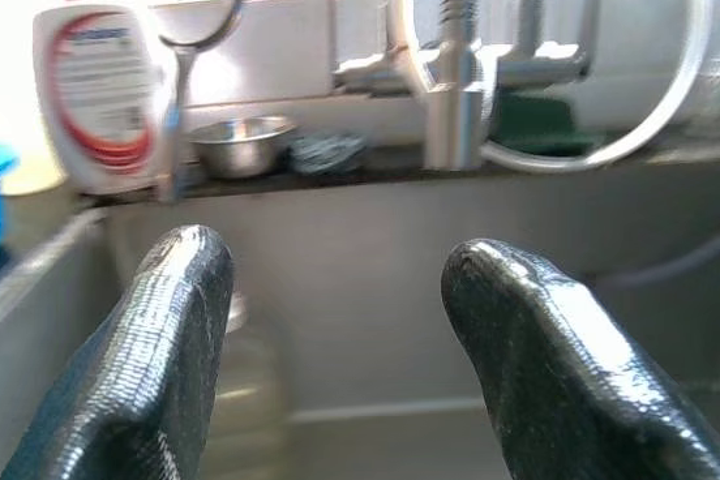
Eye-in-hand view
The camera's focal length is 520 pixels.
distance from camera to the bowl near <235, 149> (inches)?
15.4 inches
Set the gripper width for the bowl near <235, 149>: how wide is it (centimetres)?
7.1 centimetres
